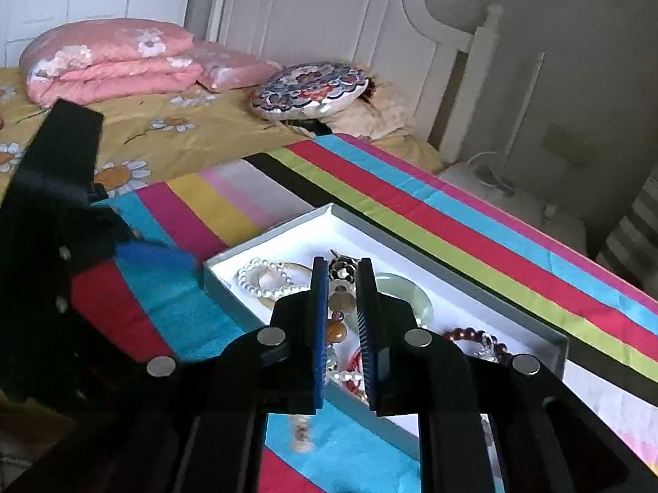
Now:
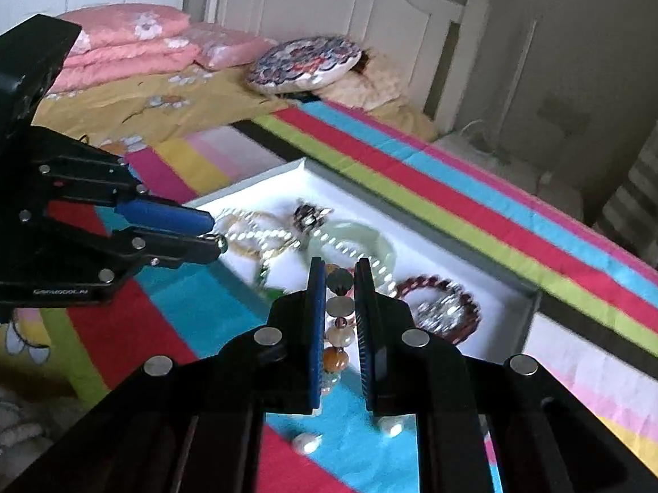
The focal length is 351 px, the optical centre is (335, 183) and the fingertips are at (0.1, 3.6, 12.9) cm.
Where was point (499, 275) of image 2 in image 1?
[531, 325]
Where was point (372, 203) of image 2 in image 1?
[404, 253]
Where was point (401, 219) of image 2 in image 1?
[433, 269]
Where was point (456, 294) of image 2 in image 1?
[490, 344]
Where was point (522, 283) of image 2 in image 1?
[552, 332]
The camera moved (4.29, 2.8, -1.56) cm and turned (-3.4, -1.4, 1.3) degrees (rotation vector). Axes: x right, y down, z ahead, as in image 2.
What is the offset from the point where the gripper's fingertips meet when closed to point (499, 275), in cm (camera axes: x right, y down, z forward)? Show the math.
Match in image 1: (531, 325)
Lens distortion: too large to triangulate
Depth ≈ 29.6 cm
Right of the camera ≈ 15.4 cm
Down from the camera ≈ 8.6 cm
From the fingertips = (right, down, depth) − fingertips = (15.4, 8.6, 29.6) − (0.1, 3.6, 12.9) = (15.3, 5.0, 16.7) cm
If I closed now, would that point be between the fingertips? no
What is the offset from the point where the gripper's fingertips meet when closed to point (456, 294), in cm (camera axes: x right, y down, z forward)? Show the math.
Match in image 1: (490, 344)
Lens distortion: too large to triangulate
Depth ≈ 28.1 cm
Right of the camera ≈ 10.4 cm
Down from the camera ≈ 9.6 cm
From the fingertips = (right, down, depth) − fingertips = (10.4, 9.6, 28.1) − (0.1, 3.6, 12.9) = (10.3, 6.0, 15.2) cm
If I closed now, would that point be between the fingertips? no
